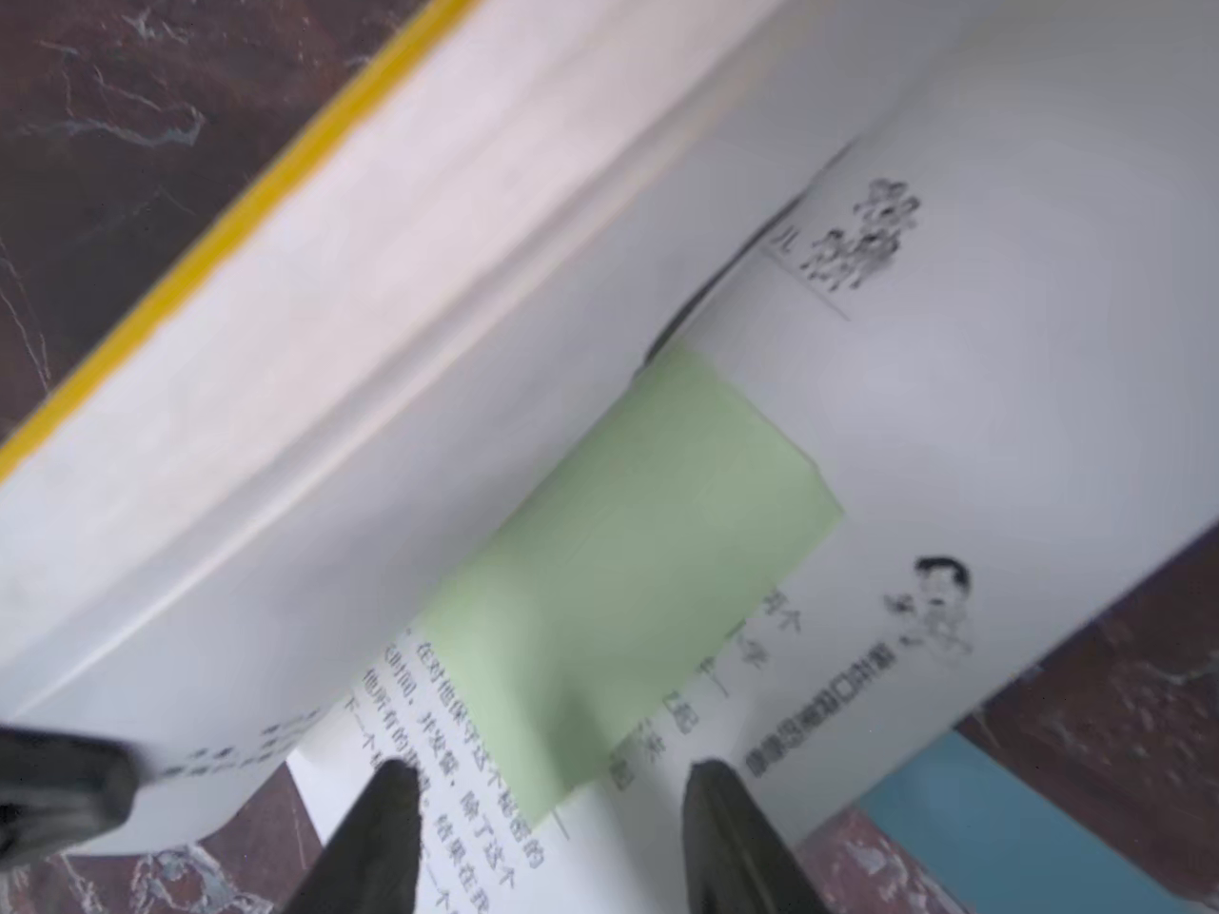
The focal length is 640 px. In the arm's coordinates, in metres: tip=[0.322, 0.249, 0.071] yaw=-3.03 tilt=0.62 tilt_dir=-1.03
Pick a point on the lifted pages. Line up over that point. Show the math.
Lifted pages: pixel (441, 209)
Going straight down, the gripper lands at: (624, 680)
Error right in the image ≈ 0.008 m, ignoring height (the point only appears left of the landing spot because of the viewpoint)
Error up in the image ≈ 0.061 m
Image right, in the arm's axes = (cos(yaw), sin(yaw)) = (cos(-3.03), sin(-3.03)) = (-0.994, -0.111)
Image up, in the arm's axes = (-sin(yaw), cos(yaw)) = (0.111, -0.994)
Move = error right · image right + error up · image up = 0.008 · (-0.994, -0.111) + 0.061 · (0.111, -0.994) = (-0.001, -0.062) m
New position = tip + move = (0.322, 0.249) + (-0.001, -0.062) = (0.321, 0.187) m
Length of the move = √((-0.001)² + (-0.062)²) = 0.062 m
Already lined up (within 0.02 m)? 0.062 ≥ 0.02, so no
